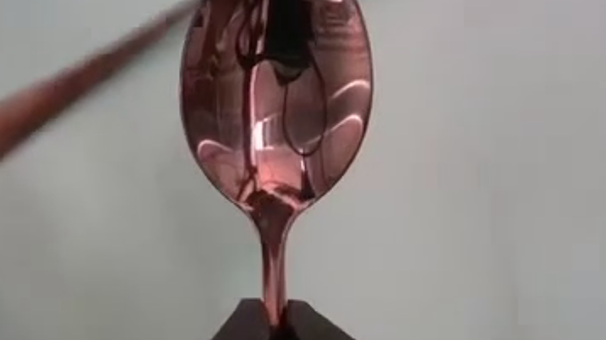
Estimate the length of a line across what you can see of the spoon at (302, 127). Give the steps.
True size: about 3.4 cm
Edges: (185, 127), (366, 127)
Size in the image = 366 - 185 = 181 px
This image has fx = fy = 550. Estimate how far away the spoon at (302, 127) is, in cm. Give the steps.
Distance = focal length * true size / size in the image = 550 * 3.4 / 181 = 10.3 cm
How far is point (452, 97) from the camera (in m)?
0.178
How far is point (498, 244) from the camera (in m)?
0.169
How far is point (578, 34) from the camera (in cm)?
18.2
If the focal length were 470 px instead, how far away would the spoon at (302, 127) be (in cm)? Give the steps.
Distance = focal length * true size / size in the image = 470 * 3.4 / 181 = 8.8 cm
